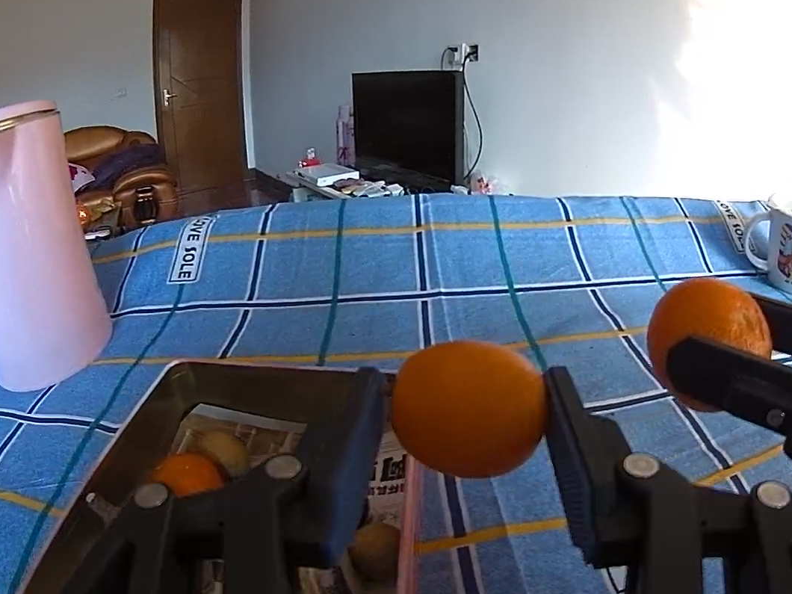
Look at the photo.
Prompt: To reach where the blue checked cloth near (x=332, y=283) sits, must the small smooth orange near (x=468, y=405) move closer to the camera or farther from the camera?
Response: Farther.

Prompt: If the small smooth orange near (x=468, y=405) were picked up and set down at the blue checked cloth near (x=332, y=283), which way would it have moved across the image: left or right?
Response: Left.

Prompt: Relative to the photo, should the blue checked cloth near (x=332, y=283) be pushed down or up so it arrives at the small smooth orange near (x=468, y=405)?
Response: Down.

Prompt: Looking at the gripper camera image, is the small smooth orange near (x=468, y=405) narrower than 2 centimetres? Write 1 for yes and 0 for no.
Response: 0

